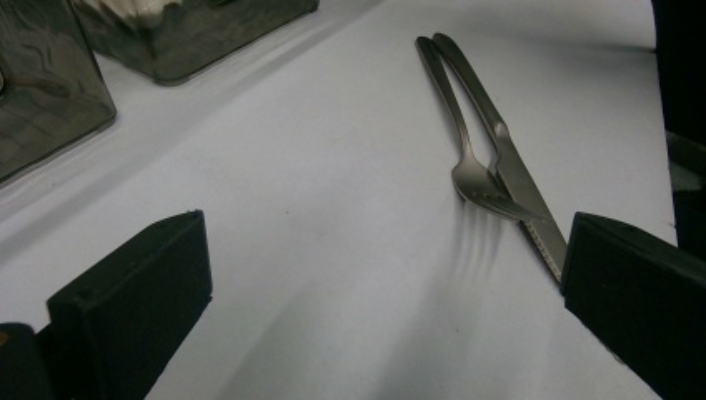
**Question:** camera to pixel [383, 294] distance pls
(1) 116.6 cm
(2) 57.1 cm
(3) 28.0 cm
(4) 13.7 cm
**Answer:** 4

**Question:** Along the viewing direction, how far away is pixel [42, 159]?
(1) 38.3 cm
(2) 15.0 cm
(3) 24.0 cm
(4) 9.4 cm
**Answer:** 2

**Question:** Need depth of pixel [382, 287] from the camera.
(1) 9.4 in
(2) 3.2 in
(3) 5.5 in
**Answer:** 3

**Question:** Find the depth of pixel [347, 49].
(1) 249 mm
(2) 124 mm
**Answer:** 1

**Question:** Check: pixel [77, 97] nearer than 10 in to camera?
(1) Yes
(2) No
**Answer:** 1

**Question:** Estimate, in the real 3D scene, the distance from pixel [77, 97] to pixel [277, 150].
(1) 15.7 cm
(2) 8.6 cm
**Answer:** 2

